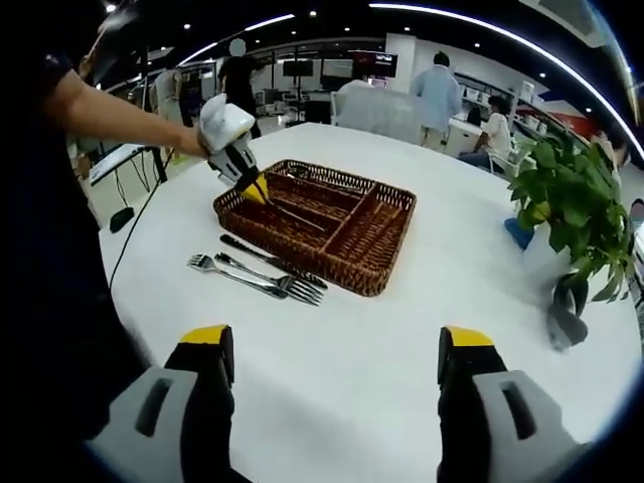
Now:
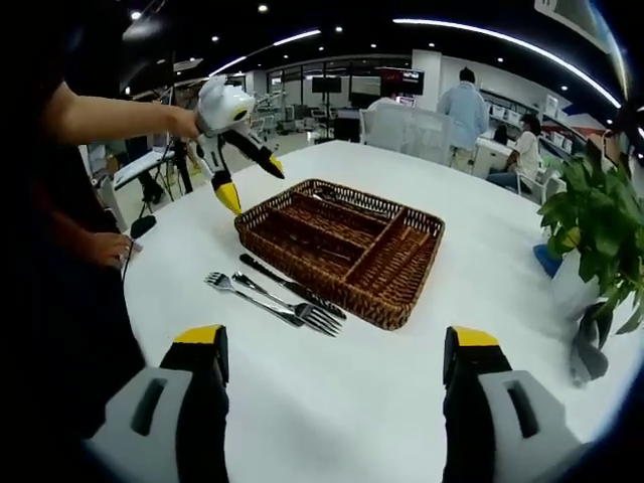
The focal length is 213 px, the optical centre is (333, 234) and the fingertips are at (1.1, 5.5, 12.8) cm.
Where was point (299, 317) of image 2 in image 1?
[282, 289]
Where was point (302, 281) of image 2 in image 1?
[282, 255]
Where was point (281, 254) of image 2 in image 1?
[261, 230]
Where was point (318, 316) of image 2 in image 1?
[301, 287]
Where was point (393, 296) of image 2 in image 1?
[370, 265]
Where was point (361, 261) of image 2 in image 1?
[338, 233]
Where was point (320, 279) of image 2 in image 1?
[300, 251]
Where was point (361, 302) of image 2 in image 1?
[341, 271]
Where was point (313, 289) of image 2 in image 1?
[293, 262]
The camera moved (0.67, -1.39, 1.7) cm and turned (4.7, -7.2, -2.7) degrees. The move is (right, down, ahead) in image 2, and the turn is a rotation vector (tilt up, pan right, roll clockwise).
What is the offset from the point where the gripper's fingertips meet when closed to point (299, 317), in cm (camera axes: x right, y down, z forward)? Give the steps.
Match in image 1: (282, 289)
Lens distortion: too large to triangulate
Estimated depth ≈ 27.1 cm
Right of the camera ≈ -4.6 cm
Down from the camera ≈ 11.3 cm
From the fingertips = (right, down, depth) - fingertips = (-4.6, 11.3, 27.1) - (1.1, 5.5, 12.8) = (-5.7, 5.8, 14.3) cm
Between the fingers? no
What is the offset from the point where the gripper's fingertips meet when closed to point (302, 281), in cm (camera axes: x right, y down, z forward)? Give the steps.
Match in image 1: (282, 255)
Lens distortion: small
Corrected for the turn = (282, 255) rotated by (-4.7, 7.2, 2.7) degrees = (308, 270)
Parallax in y = 270 - 281 = -11 px
Pixels from centre = 270 - 234 = 36 px
Depth = (focal length × move down - pixels from centre × move ahead) / parallax = (213 × (-1.39) - 36 × 1.7) / (-11) = (-296.07 - 61.2) / (-11) = -357.27 / (-11) = 32.5 cm
Right of the camera = (x - centre x) × depth / focal length = (302 - 333) × 32.5 / 213 = -4.7 cm
Down from the camera = (y - centre y) × depth / focal length = (281 - 234) × 32.5 / 213 = 7.2 cm
From the fingertips = (right, down, depth) - fingertips = (-4.7, 7.2, 32.5) - (1.1, 5.5, 12.8) = (-5.8, 1.7, 19.7) cm
Between the fingers? no
